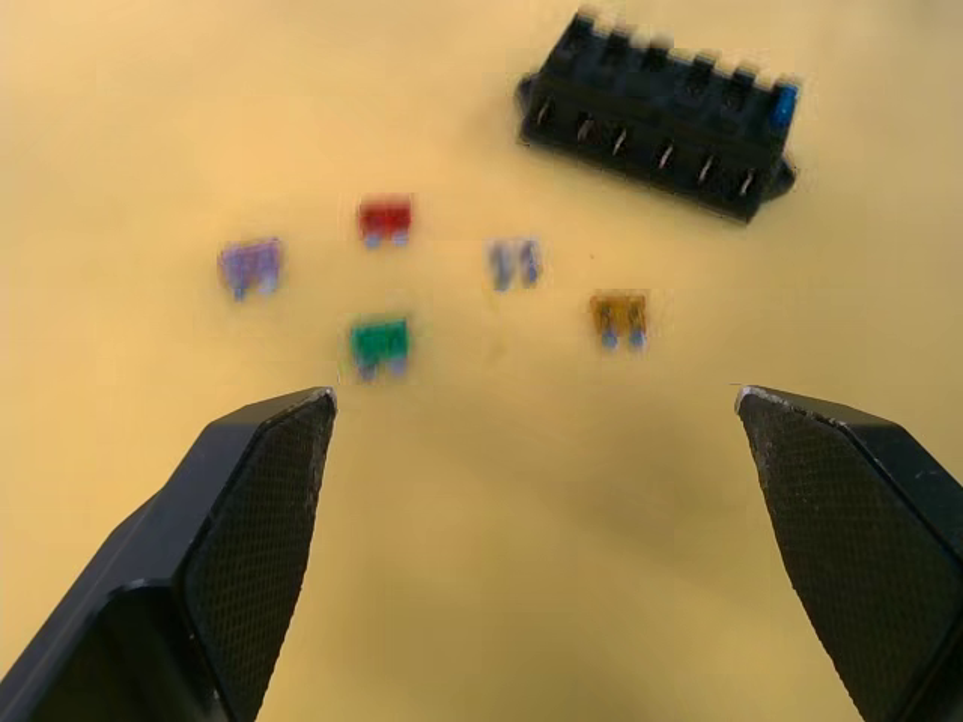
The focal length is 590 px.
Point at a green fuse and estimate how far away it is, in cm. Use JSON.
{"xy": [379, 345], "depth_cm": 19.0}
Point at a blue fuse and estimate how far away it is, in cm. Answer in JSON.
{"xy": [780, 116], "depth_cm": 21.7}
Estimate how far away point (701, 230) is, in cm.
23.3
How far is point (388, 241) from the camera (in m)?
0.218
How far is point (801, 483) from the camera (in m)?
0.085
